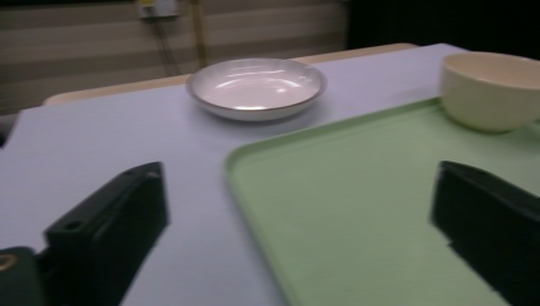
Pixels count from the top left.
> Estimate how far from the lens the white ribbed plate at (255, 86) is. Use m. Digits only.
0.416
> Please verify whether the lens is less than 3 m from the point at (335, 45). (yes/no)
Yes.
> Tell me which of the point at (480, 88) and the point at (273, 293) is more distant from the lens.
point at (480, 88)
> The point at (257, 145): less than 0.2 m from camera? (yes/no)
No.
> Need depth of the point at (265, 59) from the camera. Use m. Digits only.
0.444
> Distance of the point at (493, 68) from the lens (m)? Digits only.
0.352
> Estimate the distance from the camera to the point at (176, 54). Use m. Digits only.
1.437
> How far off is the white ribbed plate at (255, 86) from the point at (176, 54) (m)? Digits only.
1.198
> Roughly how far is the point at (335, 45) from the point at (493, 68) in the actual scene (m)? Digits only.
1.563
